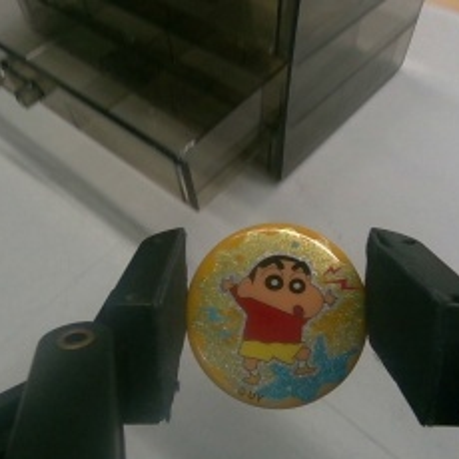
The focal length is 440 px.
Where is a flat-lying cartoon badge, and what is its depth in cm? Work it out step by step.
Position in the image: (276, 324)
Edge pixels: (276, 224), (276, 408)
Apparent size = 408 − 224 = 184 px
Actual size ≈ 3.6 cm
Distance from the camera = focal length × actual size / apparent size = 440 × 3.6 / 184 = 8.6 cm
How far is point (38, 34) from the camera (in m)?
0.299
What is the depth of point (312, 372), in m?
0.084
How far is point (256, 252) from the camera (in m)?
0.087
